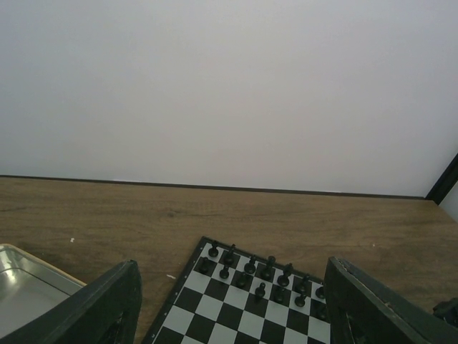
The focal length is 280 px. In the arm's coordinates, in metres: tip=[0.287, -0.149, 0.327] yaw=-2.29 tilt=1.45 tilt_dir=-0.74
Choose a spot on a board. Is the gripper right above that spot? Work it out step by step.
Board: at (205, 309)
Going straight down, the gripper lands: below the image
Offset right in the image ≈ 0.017 m
Offset up in the image ≈ 0.170 m
Image right, in the arm's axes = (cos(yaw), sin(yaw)) = (cos(-2.29), sin(-2.29)) = (-0.659, -0.752)
Image up, in the arm's axes = (-sin(yaw), cos(yaw)) = (0.752, -0.659)
Move = offset right × image right + offset up × image up = 0.017 × (-0.659, -0.752) + 0.170 × (0.752, -0.659) = (0.117, -0.125) m
New position = tip + move = (0.287, -0.149) + (0.117, -0.125) = (0.404, -0.274) m
Distance to move = √(0.117² + (-0.125)²) = 0.171 m
Lined up (within 0.02 m)? 0.171 ≥ 0.02, so no
